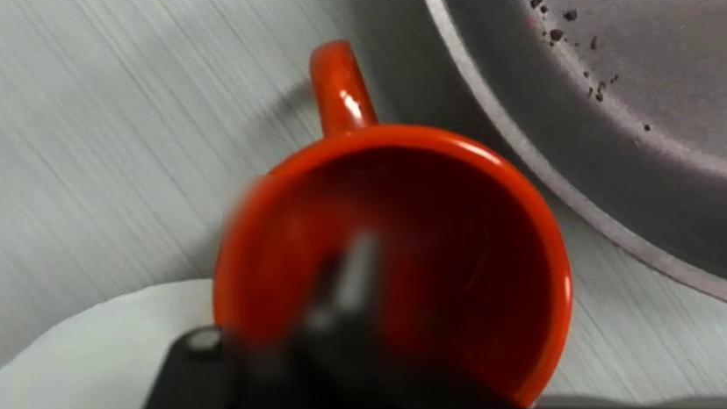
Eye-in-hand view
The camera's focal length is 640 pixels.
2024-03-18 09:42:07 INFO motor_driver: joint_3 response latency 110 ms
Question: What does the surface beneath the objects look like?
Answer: It is a light grey surface with fine streaks, like brushed metal.

Question: does the red mug seen at x=457, y=223 exceed 80 millimeters in distance from the camera
(yes/no)
Answer: Yes.

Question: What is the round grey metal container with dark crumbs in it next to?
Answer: The red mug

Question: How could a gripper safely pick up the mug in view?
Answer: Grip it gently by the handle or the rim, and keep it steady so that it doesn't knock against anything.

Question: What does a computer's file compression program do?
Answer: It encodes files so that they take up less storage space.

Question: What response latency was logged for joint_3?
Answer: 110 ms

